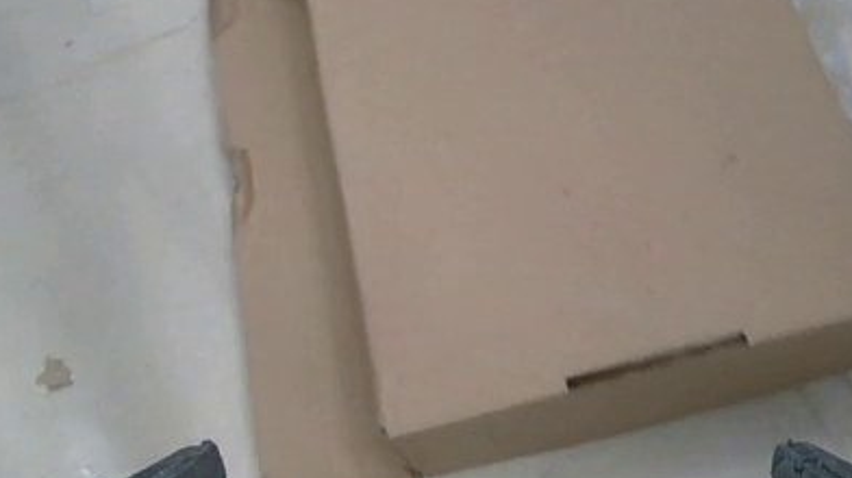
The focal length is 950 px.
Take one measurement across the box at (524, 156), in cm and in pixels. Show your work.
Physical size ≈ 24.5 cm
Edges: (240, 290), (802, 25)
Size in the image = √((802 - 240)² + (290 - 25)²) = 621 px
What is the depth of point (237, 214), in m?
0.40
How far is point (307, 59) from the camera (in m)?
0.43
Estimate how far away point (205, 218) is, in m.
0.42
